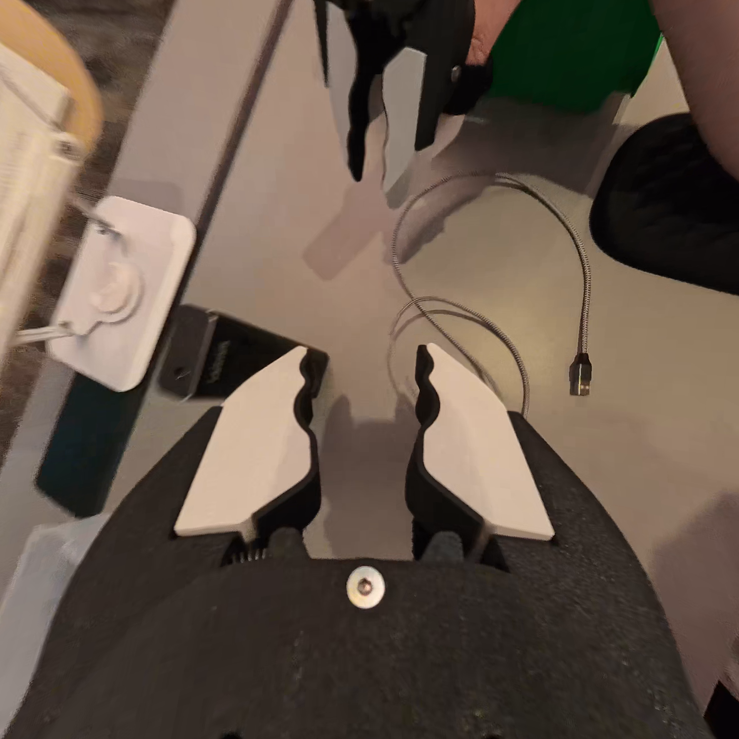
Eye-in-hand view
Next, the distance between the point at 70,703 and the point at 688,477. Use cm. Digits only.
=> 35.3
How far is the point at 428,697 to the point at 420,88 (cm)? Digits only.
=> 22.0
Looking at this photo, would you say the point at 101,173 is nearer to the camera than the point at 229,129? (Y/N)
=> N
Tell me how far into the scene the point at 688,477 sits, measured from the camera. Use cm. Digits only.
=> 24.1
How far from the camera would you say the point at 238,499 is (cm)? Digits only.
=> 6.6
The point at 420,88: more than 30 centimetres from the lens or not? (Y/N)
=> N
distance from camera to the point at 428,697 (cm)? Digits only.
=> 3.9
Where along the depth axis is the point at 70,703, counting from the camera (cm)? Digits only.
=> 3.9
